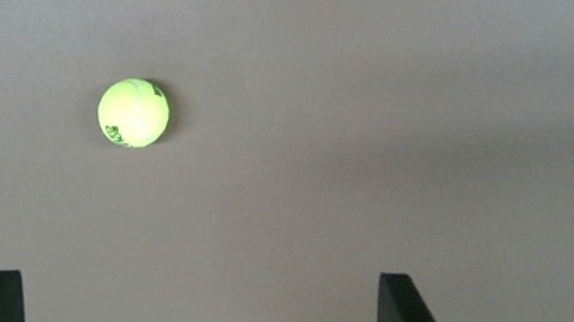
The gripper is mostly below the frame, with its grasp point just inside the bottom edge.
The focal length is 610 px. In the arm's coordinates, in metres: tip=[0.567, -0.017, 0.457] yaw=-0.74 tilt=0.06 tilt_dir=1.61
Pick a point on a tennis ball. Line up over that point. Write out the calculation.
Tennis ball: pixel (134, 111)
Where the gripper would land: (247, 117)
Offset right in the image ≈ -0.105 m
Offset up in the image ≈ 0.014 m
Image right, in the arm's axes = (cos(yaw), sin(yaw)) = (cos(-0.74), sin(-0.74)) = (0.738, -0.674)
Image up, in the arm's axes = (-sin(yaw), cos(yaw)) = (0.674, 0.738)
Move = offset right * image right + offset up * image up = -0.105 * (0.738, -0.674) + 0.014 * (0.674, 0.738) = (-0.068, 0.081) m
New position = tip + move = (0.567, -0.017) + (-0.068, 0.081) = (0.499, 0.064) m
Distance to move = sqrt((-0.068)^2 + 0.081^2) = 0.106 m
Lined up already (within 0.02 m)? 0.106 >= 0.02, so no
